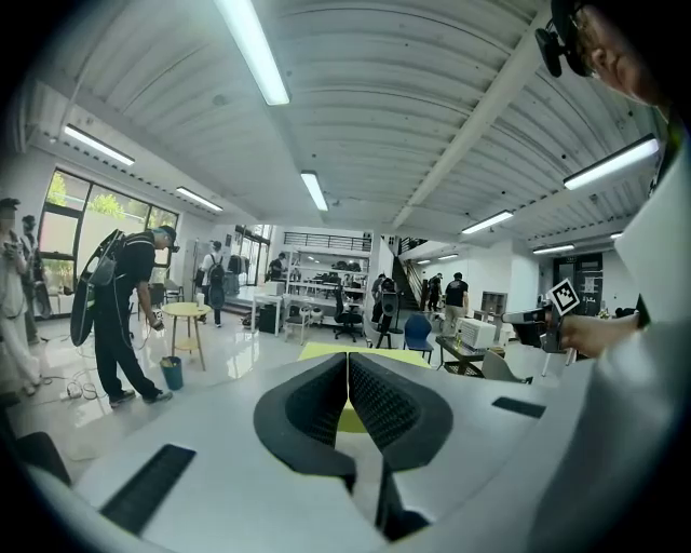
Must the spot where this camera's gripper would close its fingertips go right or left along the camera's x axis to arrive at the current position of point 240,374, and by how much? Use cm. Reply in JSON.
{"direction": "left", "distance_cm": 156.4}

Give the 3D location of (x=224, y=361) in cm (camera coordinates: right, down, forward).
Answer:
(-199.4, 141.0, 210.0)

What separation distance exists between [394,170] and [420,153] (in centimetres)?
57.1

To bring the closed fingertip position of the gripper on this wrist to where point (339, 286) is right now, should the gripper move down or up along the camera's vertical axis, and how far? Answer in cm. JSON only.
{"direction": "down", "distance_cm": 27.1}

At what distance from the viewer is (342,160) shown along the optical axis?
2.405 m

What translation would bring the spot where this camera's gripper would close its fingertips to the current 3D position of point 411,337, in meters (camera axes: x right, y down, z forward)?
(1.171, 1.117, 2.696)

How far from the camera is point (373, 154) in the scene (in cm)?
220.5

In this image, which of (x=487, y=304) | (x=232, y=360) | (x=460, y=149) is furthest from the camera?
(x=487, y=304)

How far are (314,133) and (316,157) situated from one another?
0.520 m

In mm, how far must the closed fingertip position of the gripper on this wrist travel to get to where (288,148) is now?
2639

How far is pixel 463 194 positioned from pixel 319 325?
4907mm

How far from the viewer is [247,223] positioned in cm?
492.1

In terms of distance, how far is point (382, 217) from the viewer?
15.536 feet

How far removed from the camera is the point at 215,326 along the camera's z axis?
10.684 feet

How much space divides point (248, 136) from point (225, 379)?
3475 mm

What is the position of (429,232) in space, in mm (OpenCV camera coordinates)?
(2749, -1398, 5147)

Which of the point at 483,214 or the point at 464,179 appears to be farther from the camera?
the point at 483,214

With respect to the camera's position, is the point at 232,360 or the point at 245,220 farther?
the point at 245,220

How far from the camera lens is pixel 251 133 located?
172.0 centimetres

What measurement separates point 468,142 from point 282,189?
3627mm

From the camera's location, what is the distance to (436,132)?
1546 mm

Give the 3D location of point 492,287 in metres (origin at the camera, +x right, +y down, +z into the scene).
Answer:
(5.113, 0.488, 4.689)

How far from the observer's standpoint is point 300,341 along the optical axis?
11.071 feet

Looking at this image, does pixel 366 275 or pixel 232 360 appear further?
pixel 366 275

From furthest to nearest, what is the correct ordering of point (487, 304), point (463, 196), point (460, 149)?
1. point (487, 304)
2. point (463, 196)
3. point (460, 149)

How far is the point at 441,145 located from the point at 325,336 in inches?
172.37

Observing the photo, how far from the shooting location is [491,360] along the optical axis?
119.8cm
